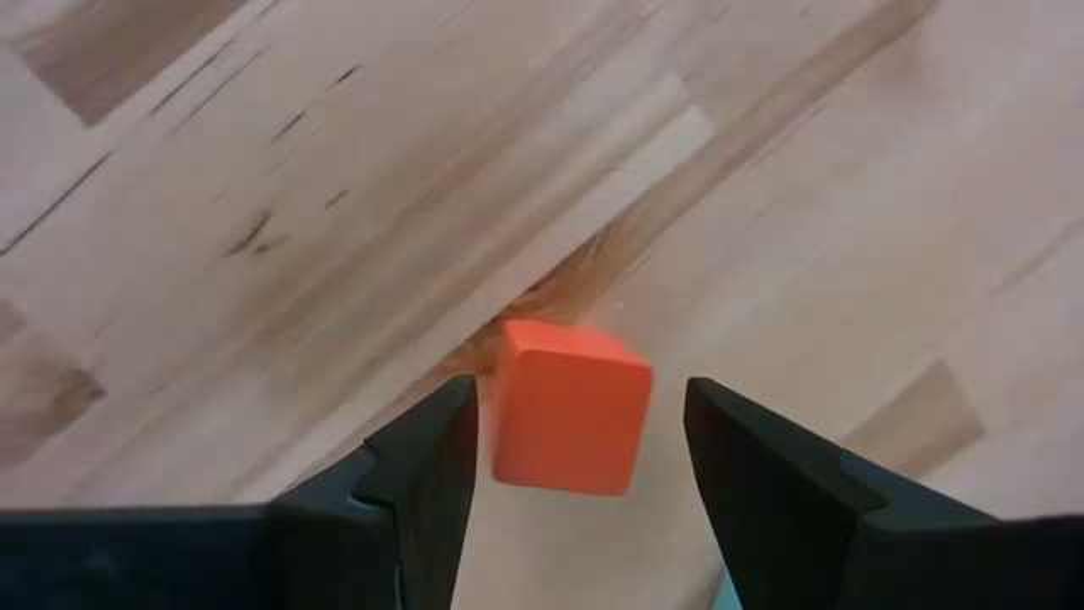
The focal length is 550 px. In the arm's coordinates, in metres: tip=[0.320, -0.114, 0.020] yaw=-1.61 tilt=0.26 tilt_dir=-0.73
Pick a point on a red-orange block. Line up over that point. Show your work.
Red-orange block: at (573, 380)
Going straight down, the gripper lands at: (595, 404)
Gap right in the image ≈ -0.004 m
Gap up in the image ≈ 0.006 m
Image right, in the arm's axes = (cos(yaw), sin(yaw)) = (cos(-1.61), sin(-1.61)) = (-0.039, -0.999)
Image up, in the arm's axes = (-sin(yaw), cos(yaw)) = (0.999, -0.039)
Move = gap right * image right + gap up * image up = -0.004 * (-0.039, -0.999) + 0.006 * (0.999, -0.039) = (0.006, 0.004) m
Goal = tip + move = (0.320, -0.114) + (0.006, 0.004) = (0.326, -0.110) m
Distance to move = sqrt(0.006^2 + 0.004^2) = 0.007 m
Already lined up (within 0.02 m)? 0.007 < 0.02, so yes
